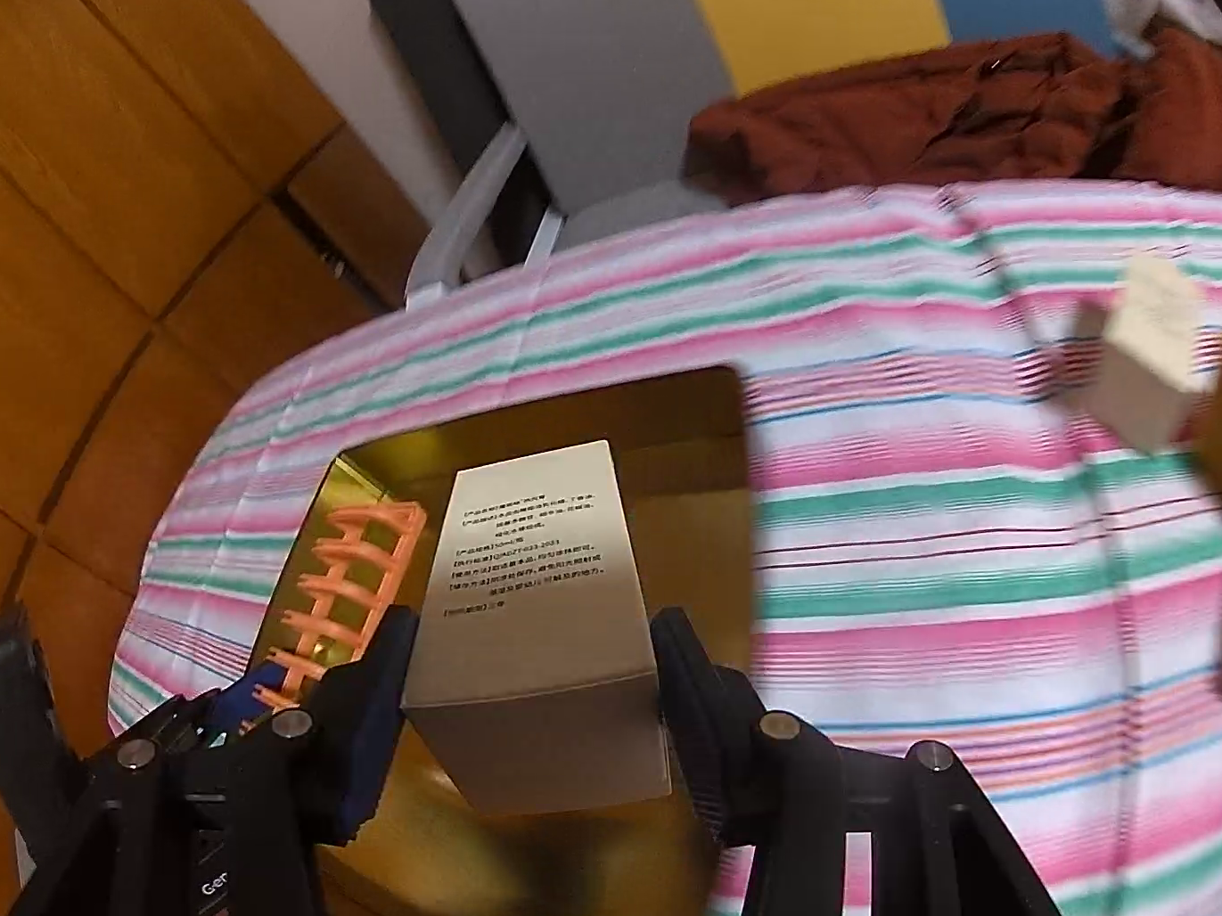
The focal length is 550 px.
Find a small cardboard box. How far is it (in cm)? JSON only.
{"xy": [533, 691], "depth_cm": 9.5}
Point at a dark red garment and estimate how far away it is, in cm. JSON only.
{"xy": [874, 111], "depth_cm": 50.1}
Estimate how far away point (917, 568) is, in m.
0.177
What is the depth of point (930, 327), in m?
0.224
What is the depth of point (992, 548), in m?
0.161
